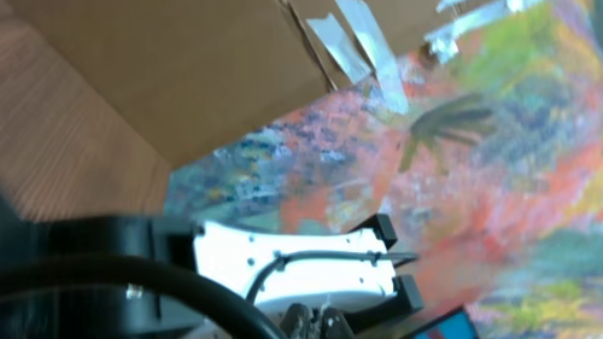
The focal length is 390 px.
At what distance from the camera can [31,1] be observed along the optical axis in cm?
73.9

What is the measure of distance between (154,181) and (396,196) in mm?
676

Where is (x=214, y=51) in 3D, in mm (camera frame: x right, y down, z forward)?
(-180, -243, 828)

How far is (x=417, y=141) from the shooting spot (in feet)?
3.445

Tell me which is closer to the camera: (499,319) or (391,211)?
(391,211)

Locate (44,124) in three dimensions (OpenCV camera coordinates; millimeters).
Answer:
(-433, -75, 680)

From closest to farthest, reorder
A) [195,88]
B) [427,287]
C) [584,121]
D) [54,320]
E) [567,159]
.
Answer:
[54,320] → [195,88] → [584,121] → [567,159] → [427,287]

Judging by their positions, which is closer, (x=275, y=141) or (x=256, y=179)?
(x=275, y=141)

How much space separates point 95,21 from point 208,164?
398 mm

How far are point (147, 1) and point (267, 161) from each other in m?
0.449

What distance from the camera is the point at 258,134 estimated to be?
98.0cm

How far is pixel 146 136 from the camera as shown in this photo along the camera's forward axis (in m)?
0.938

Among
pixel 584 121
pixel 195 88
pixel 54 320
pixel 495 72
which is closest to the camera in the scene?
pixel 54 320

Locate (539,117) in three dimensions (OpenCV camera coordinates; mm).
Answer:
(654, -142, 1046)

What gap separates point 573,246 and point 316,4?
4.417 feet

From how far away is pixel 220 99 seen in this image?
2.944 ft

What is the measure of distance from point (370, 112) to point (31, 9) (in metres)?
0.720

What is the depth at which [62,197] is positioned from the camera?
25.31 inches

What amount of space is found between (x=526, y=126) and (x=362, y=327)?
95.9 cm

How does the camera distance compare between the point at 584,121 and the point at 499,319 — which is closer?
the point at 584,121

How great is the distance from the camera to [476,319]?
1682mm

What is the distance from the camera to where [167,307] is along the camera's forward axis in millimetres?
203

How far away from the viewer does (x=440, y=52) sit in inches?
35.03
